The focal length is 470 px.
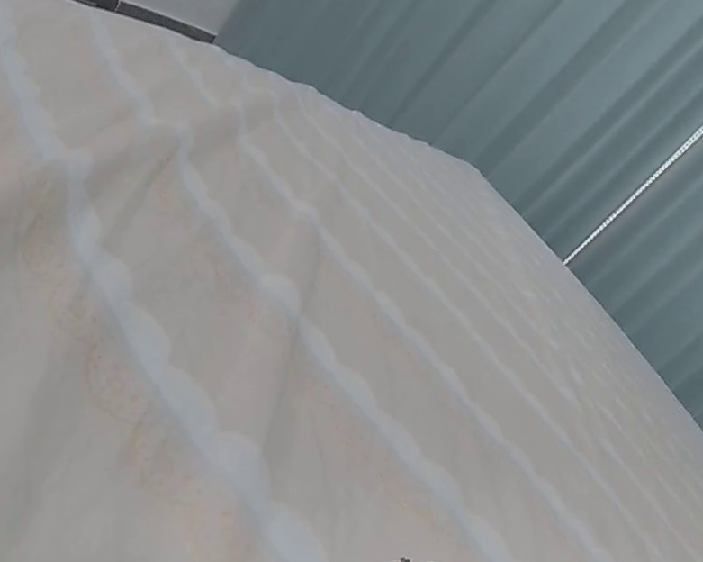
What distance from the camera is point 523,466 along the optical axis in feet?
0.786

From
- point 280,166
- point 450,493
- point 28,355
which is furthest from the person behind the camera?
point 280,166

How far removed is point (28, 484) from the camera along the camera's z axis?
0.312ft

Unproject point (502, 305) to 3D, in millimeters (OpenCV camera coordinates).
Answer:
(145, 22, 433)

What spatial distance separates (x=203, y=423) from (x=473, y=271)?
359 millimetres

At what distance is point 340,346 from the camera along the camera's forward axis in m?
0.219

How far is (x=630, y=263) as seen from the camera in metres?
1.152

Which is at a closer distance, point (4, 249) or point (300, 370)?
point (4, 249)

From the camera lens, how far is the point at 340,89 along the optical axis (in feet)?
5.317

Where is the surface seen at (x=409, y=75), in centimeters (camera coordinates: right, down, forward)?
(17.6, -67.5, 147.0)

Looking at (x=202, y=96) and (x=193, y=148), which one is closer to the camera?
(x=193, y=148)

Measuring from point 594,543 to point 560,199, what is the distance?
1.178m

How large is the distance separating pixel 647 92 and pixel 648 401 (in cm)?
93.8

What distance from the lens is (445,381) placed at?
25.8cm

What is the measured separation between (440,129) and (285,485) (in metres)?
1.424

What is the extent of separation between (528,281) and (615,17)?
104.9 cm

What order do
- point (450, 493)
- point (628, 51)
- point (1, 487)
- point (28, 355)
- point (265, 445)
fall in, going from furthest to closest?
point (628, 51) → point (450, 493) → point (265, 445) → point (28, 355) → point (1, 487)

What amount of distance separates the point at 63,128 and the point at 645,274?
1.320m

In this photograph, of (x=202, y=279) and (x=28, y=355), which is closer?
(x=28, y=355)

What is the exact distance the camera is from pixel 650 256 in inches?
44.17

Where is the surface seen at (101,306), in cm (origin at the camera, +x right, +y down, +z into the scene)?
(-8.4, 0.7, 14.9)

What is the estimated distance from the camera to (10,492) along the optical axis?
0.298 feet

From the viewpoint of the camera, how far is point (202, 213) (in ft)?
0.749
